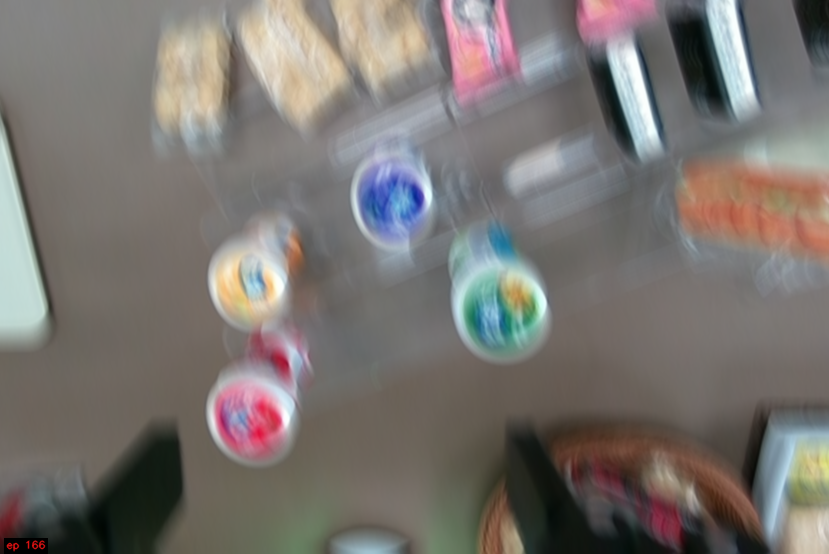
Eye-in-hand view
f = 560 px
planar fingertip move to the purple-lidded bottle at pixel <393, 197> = Right 14mm; up 55mm
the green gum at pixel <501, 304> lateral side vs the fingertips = Right
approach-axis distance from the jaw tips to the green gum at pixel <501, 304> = 167mm
